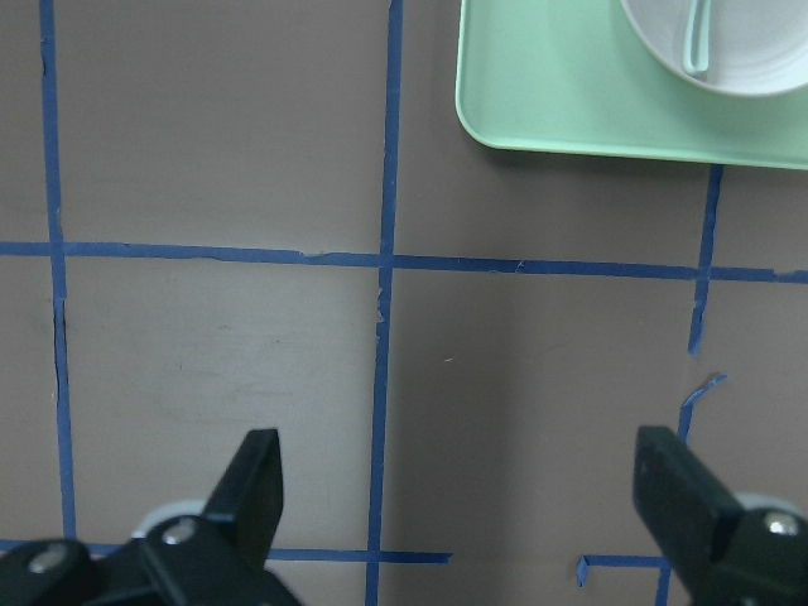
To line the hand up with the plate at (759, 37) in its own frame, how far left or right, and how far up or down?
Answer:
It's 228mm to the right and 169mm up in the gripper's frame.
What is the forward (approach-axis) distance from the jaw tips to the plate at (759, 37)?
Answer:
306mm from the fingertips.
